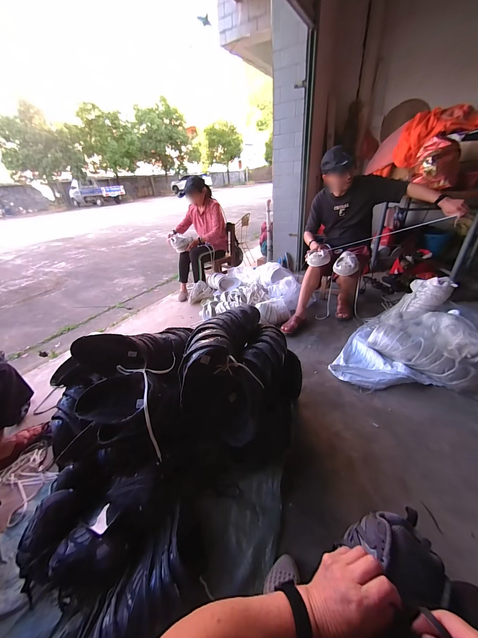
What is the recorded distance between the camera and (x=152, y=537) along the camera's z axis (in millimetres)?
660

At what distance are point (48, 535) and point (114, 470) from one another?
0.201m

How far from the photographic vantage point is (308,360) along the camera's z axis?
56.74 inches

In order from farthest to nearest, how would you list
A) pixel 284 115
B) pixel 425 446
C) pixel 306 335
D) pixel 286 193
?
pixel 286 193
pixel 284 115
pixel 306 335
pixel 425 446

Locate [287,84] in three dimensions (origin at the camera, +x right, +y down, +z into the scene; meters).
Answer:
(0.412, -1.979, 2.001)

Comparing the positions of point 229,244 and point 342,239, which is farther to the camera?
point 229,244

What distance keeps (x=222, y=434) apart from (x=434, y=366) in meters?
1.152

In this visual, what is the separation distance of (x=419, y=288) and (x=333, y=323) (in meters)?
0.596

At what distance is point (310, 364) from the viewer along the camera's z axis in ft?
4.665

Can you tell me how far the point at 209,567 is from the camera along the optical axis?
67.2 centimetres

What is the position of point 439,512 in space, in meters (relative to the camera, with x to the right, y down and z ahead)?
(0.653, 0.629, 0.772)

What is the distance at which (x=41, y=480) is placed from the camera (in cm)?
93.9

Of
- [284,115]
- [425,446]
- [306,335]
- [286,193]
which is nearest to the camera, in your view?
[425,446]

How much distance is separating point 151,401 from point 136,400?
102 mm

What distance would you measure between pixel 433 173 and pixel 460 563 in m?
2.298

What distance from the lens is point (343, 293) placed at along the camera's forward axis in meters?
1.831

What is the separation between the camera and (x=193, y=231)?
261.5cm

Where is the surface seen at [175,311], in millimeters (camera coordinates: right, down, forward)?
(-613, -70, 2291)

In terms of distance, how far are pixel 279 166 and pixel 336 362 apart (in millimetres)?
2048

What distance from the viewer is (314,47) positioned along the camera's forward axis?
1.817m

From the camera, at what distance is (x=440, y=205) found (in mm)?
1432

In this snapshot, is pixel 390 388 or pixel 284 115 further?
pixel 284 115

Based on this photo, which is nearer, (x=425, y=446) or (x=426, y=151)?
(x=425, y=446)
